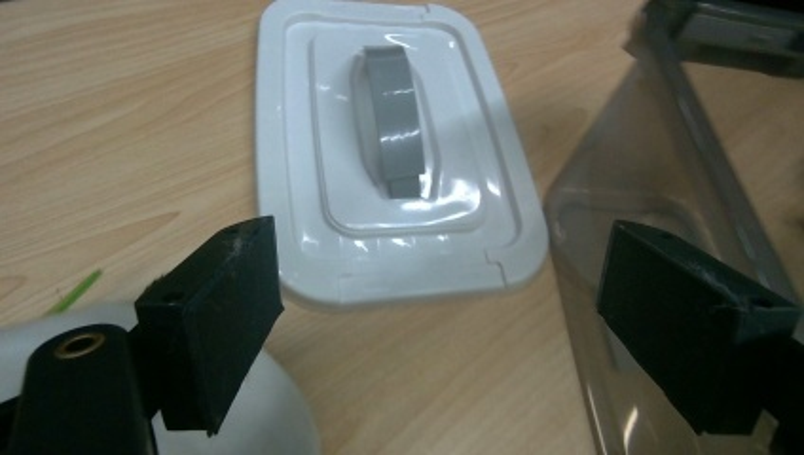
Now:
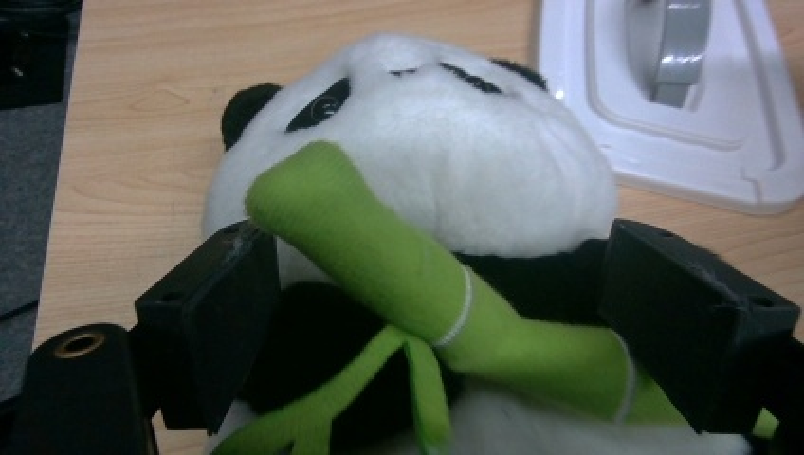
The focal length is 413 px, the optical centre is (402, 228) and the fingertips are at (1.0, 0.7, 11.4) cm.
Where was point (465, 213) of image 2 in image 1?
out of view
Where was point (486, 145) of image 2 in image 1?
out of view
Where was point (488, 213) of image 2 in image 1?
out of view
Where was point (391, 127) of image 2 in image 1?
out of view
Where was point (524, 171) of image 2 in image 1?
out of view
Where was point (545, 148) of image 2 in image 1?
out of view
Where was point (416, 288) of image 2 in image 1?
out of view
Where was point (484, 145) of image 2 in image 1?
out of view
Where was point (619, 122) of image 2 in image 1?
[357, 235]
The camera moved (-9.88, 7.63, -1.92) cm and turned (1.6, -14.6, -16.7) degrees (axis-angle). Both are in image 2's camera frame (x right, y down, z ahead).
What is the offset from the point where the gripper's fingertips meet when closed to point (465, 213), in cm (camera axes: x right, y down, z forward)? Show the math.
Same point in image 1: out of view, so can't triangulate
Depth ≈ 12.2 cm
Right of the camera = (x - centre x) × depth / focal length = (465 - 402) × 12.2 / 413 = 1.9 cm
Down from the camera = (y - centre y) × depth / focal length = (213 - 228) × 12.2 / 413 = -0.4 cm
From the fingertips = (right, down, depth) - fingertips = (1.9, -0.4, 12.2) - (1.0, 0.7, 11.4) = (0.9, -1.1, 0.8) cm
Between the fingers? maybe
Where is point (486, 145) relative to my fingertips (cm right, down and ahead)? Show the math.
Same point in image 1: out of view, so can't triangulate
Depth ≈ 12.0 cm
Right of the camera = (x - centre x) × depth / focal length = (486 - 402) × 12.0 / 413 = 2.4 cm
Down from the camera = (y - centre y) × depth / focal length = (145 - 228) × 12.0 / 413 = -2.4 cm
From the fingertips = (right, down, depth) - fingertips = (2.4, -2.4, 12.0) - (1.0, 0.7, 11.4) = (1.4, -3.1, 0.6) cm
Between the fingers? no
